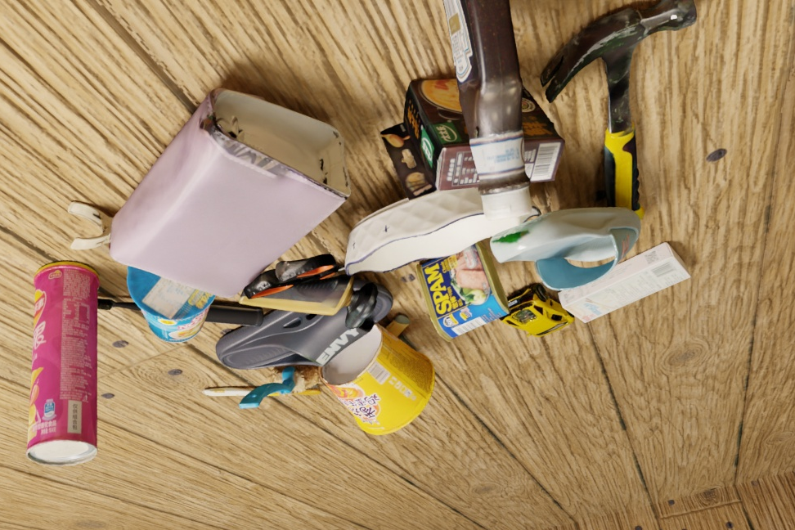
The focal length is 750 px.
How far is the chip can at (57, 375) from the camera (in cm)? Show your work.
Edge pixels: (62, 261), (61, 464)
Real size across the view ≈ 21.6 cm
Apparent size = √((62 - 61)² + (464 - 261)²) = 203 px
Depth = focal length × real size / apparent size = 750 × 21.6 / 203 = 79.8 cm
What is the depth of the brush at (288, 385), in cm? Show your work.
Edge pixels: (241, 399), (320, 380)
Real size across the view ≈ 11.0 cm
Apparent size = √((320 - 241)² + (399 - 380)²) = 81 px
Depth = focal length × real size / apparent size = 750 × 11.0 / 81 = 101.9 cm
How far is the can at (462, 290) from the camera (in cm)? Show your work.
Edge pixels: (449, 256), (477, 328)
Real size across the view ≈ 9.3 cm
Apparent size = √((477 - 449)² + (328 - 256)²) = 77 px
Depth = focal length × real size / apparent size = 750 × 9.3 / 77 = 90.6 cm
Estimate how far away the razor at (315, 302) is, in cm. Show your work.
Edge pixels: (243, 295), (366, 322)
Real size across the view ≈ 15.0 cm
Apparent size = √((366 - 243)² + (322 - 295)²) = 126 px
Depth = focal length × real size / apparent size = 750 × 15.0 / 126 = 89.3 cm
